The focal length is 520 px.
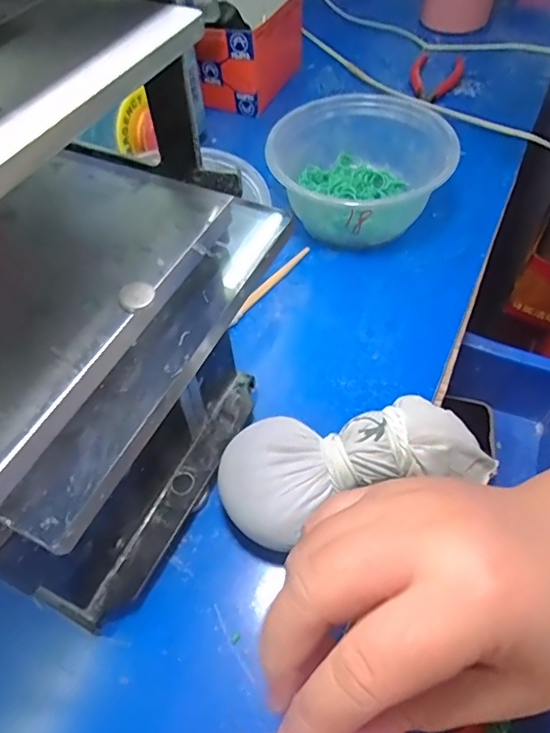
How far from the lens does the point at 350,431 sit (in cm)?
26.2

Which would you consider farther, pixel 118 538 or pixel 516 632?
pixel 118 538

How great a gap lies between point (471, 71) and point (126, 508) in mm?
548

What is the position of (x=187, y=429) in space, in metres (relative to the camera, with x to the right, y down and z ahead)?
(-0.047, 0.034, 0.278)

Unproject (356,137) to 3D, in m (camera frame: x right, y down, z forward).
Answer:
(0.070, -0.197, 0.445)

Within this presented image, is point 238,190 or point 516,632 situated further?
point 238,190

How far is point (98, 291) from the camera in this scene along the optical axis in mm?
174

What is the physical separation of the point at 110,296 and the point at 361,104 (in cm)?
32.6

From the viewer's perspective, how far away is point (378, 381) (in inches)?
12.89

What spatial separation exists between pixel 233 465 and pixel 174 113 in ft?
0.518

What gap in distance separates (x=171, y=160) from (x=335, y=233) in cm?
20.3

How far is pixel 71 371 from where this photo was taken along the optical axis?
156 mm

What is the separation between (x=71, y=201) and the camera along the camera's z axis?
0.206m

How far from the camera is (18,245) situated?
190 millimetres

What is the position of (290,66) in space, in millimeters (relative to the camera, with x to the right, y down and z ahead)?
(15, -309, 532)

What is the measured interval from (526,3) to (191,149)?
635 mm

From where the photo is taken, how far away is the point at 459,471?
0.883 feet

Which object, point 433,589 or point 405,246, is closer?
point 433,589

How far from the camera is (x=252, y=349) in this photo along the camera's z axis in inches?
13.76

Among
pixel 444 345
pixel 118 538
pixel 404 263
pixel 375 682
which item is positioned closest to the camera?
pixel 375 682

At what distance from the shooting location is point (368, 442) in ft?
0.843

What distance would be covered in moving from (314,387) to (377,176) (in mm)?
199

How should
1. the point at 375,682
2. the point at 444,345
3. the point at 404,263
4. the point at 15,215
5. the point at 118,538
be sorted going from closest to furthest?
the point at 375,682
the point at 15,215
the point at 118,538
the point at 444,345
the point at 404,263
